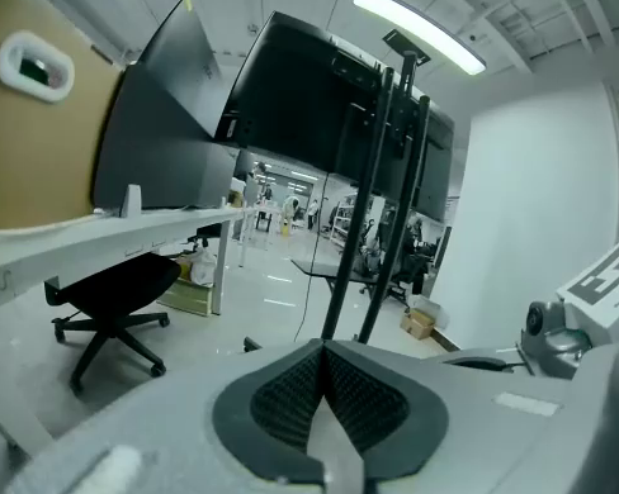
[INFO] the spot at pixel (x=331, y=132) depth: 64.1 cm.
[INFO] the spot at pixel (x=173, y=107)-to-spot at pixel (x=213, y=231) depth gap: 144.6 cm.
[INFO] sensor-to-spot at pixel (x=363, y=72) distance: 56.3 cm.
[INFO] distance camera to the spot at pixel (x=405, y=304): 223.9 cm.
[INFO] range to the spot at pixel (x=402, y=118): 64.8 cm.
